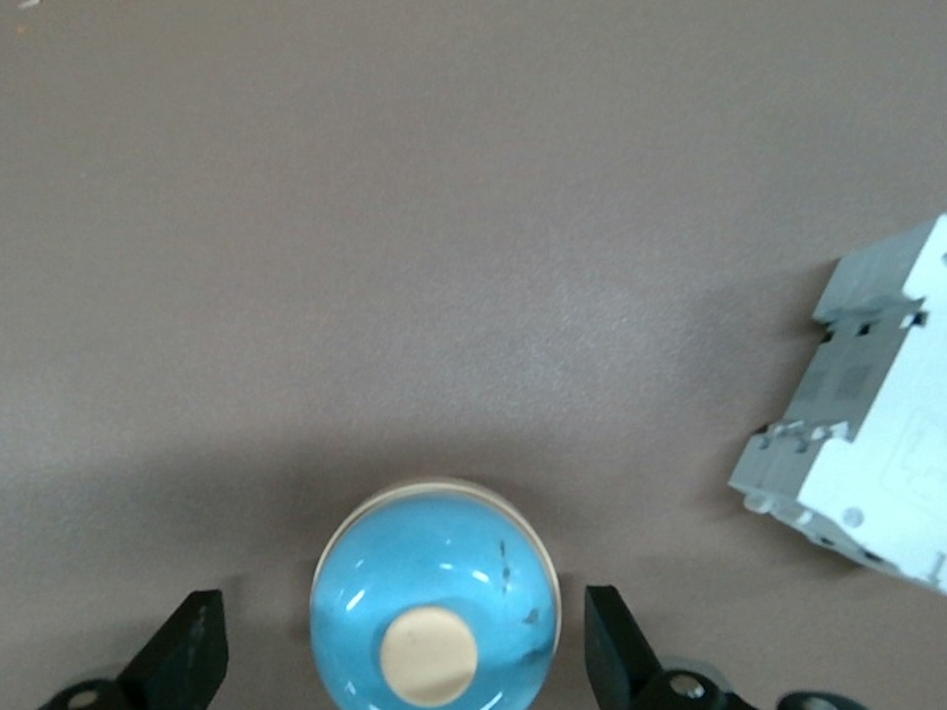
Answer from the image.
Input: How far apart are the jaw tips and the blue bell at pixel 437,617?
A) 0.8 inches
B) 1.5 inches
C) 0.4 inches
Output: B
